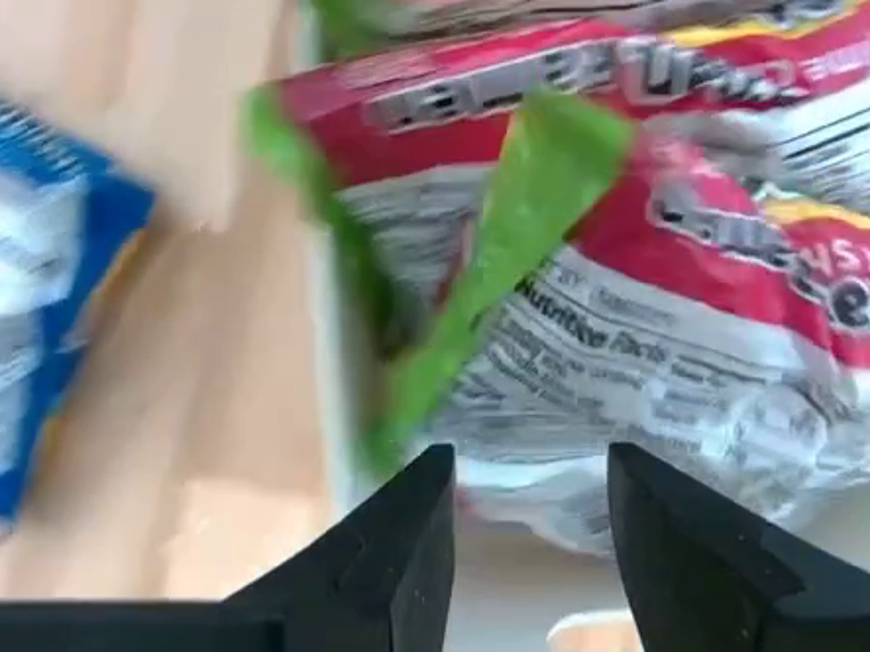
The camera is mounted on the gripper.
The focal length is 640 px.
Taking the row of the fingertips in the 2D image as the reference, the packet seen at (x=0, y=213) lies above it.
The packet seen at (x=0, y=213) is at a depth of 16.0 cm.
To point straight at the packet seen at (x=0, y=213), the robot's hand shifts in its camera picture up.
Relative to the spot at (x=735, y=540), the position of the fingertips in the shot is higher.
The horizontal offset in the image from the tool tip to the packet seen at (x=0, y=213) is 13.2 cm left.
